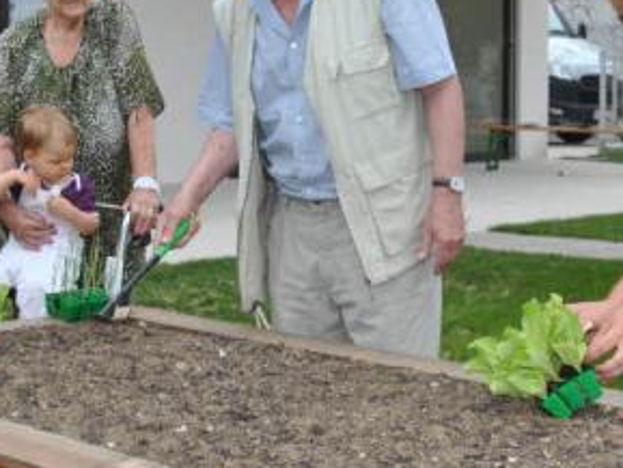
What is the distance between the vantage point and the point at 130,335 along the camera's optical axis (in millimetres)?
4525

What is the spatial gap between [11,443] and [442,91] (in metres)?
1.56

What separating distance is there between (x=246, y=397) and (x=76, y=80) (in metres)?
1.60

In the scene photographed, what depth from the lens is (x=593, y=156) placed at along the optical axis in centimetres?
2294

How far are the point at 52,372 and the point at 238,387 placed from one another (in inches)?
19.1

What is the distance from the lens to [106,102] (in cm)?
503

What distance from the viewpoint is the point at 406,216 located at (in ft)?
13.8

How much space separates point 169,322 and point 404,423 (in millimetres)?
1331

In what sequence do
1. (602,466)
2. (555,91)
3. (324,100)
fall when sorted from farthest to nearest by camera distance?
(555,91)
(324,100)
(602,466)

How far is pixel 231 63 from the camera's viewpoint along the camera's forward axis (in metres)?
4.35

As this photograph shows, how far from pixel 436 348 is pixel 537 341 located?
1.17m

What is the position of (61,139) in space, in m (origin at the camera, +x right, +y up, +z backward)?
(-0.72, 0.27, -4.90)

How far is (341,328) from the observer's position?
4.50m

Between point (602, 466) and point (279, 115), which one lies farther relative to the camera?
point (279, 115)

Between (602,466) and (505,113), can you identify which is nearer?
(602,466)

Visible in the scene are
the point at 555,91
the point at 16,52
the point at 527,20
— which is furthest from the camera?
the point at 555,91

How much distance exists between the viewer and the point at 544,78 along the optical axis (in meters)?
20.8

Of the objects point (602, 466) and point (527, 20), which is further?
point (527, 20)

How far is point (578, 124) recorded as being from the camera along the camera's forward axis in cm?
2764

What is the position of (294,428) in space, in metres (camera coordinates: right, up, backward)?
(-0.03, -0.39, -3.44)

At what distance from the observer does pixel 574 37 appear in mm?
30318

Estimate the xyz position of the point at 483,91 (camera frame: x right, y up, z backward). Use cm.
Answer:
(205, 170, -2051)

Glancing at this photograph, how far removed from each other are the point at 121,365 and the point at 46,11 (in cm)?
141
